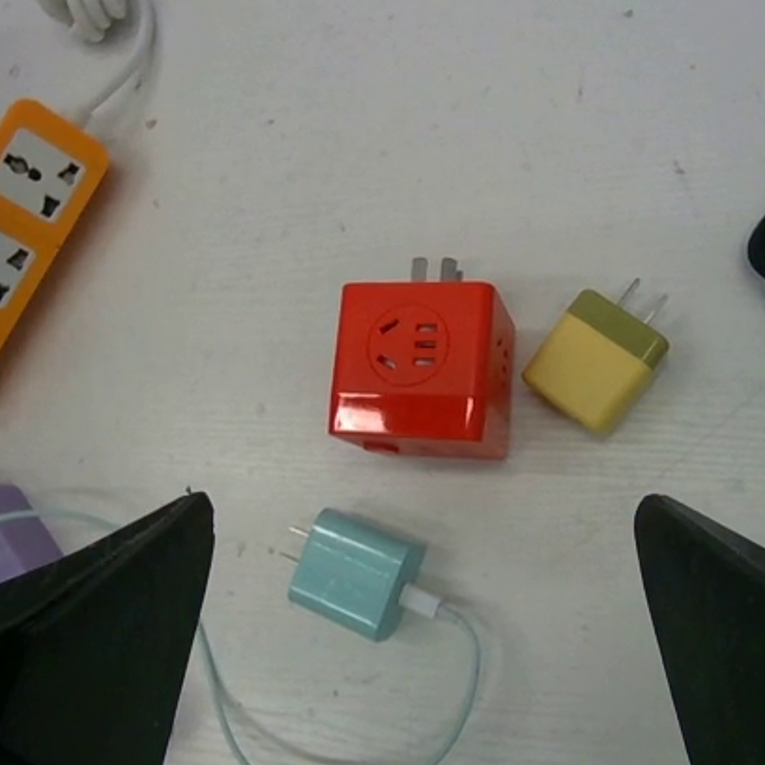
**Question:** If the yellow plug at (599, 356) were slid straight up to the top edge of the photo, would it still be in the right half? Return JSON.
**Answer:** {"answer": "yes"}

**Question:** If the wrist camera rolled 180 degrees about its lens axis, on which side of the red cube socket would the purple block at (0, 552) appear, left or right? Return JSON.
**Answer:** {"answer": "right"}

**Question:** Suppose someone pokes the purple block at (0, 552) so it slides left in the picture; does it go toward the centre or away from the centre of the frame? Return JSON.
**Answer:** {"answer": "away from the centre"}

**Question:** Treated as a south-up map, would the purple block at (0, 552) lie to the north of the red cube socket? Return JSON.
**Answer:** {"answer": "yes"}

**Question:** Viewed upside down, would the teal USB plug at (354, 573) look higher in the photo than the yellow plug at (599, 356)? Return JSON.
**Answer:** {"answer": "yes"}

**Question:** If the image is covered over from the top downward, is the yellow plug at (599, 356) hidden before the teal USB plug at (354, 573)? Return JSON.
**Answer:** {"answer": "yes"}

